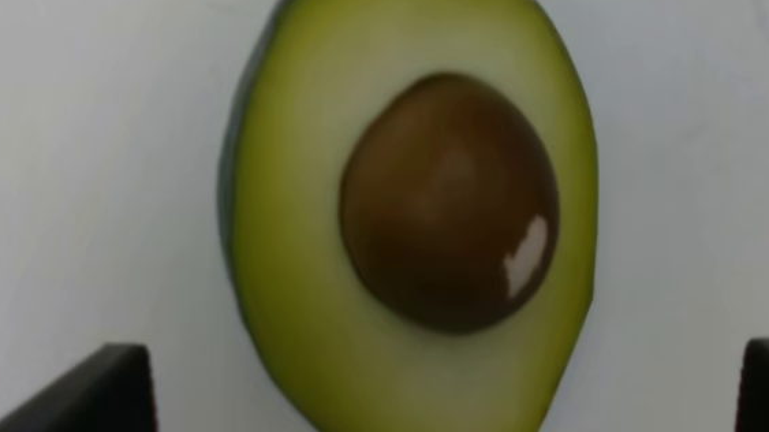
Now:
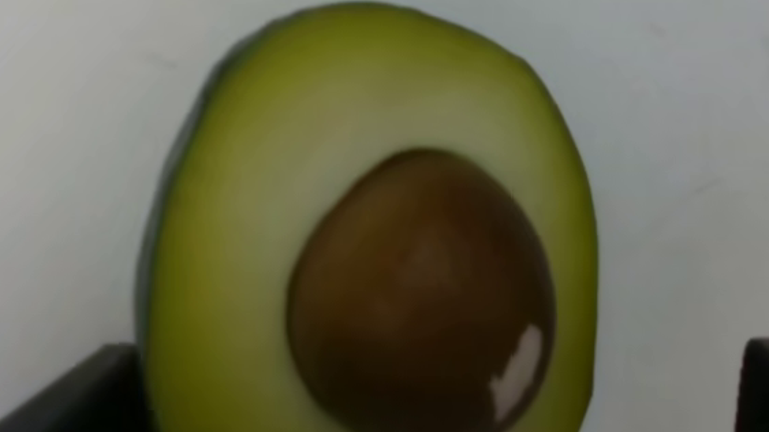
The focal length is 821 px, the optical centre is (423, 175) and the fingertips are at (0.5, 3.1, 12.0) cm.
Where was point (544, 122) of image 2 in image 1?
[551, 55]
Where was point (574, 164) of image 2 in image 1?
[577, 93]
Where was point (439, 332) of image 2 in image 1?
[462, 218]
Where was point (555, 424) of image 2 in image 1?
[561, 318]
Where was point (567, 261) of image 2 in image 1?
[571, 181]
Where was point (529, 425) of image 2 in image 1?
[536, 310]
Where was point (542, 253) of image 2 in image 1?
[550, 162]
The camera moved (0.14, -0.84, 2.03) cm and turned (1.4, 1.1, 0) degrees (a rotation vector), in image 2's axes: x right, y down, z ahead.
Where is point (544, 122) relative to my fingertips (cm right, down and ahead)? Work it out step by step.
Match in image 1: (551, 55)
Lens distortion: small
Without the rotation = (551, 55) rotated by (-1.4, -1.1, 0) degrees = (535, 76)
Parallax in y = 76 - 122 = -46 px
Pixels from centre = 76 - 175 = -99 px
Depth = (focal length × move down - pixels from centre × move ahead) / parallax = (821 × (-0.84) - (-99) × 2.03) / (-46) = (-689.64 - (-200.97)) / (-46) = -488.67 / (-46) = 10.6 cm
Right of the camera = (x - centre x) × depth / focal length = (544 - 423) × 10.6 / 821 = 1.6 cm
Down from the camera = (y - centre y) × depth / focal length = (122 - 175) × 10.6 / 821 = -0.7 cm
From the fingertips = (right, down, depth) - fingertips = (1.6, -0.7, 10.6) - (0.5, 3.1, 12.0) = (1.1, -3.8, -1.4) cm
Would closing now pinch that exact spot? no
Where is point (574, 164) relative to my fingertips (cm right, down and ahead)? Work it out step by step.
Match in image 1: (577, 93)
Lens distortion: small
Without the rotation = (577, 93) rotated by (-1.4, -1.1, 0) degrees = (560, 113)
Parallax in y = 113 - 164 = -51 px
Pixels from centre = 113 - 175 = -62 px
Depth = (focal length × move down - pixels from centre × move ahead) / parallax = (821 × (-0.84) - (-62) × 2.03) / (-51) = (-689.64 - (-125.86)) / (-51) = -563.78 / (-51) = 11.1 cm
Right of the camera = (x - centre x) × depth / focal length = (574 - 423) × 11.1 / 821 = 2.0 cm
Down from the camera = (y - centre y) × depth / focal length = (164 - 175) × 11.1 / 821 = -0.1 cm
From the fingertips = (right, down, depth) - fingertips = (2.0, -0.1, 11.1) - (0.5, 3.1, 12.0) = (1.5, -3.2, -0.9) cm
Would closing now pinch that exact spot? no
